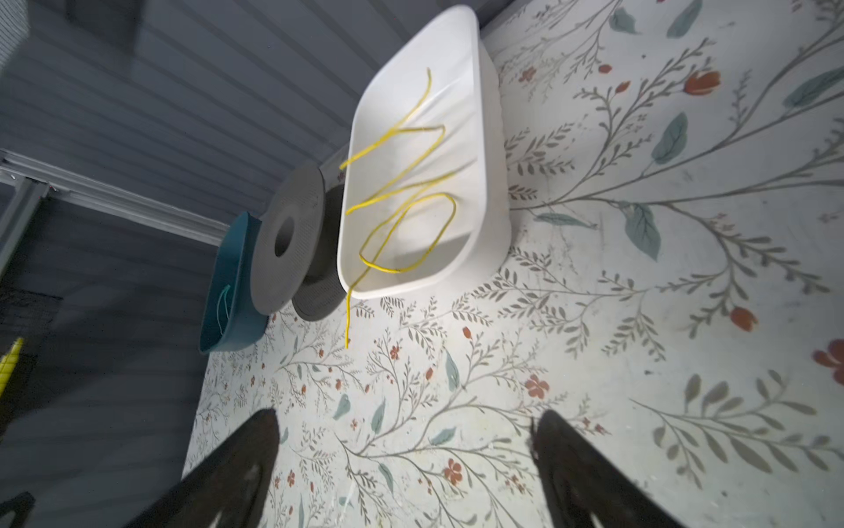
<question>From the camera's view, if the gripper moved a little leftward, would the space between it and the grey perforated spool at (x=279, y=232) get larger or smaller?</question>
<answer>Smaller.</answer>
<question>From the camera's view, does the grey perforated spool add to the count of things on the gripper's right side?</question>
<answer>No.</answer>
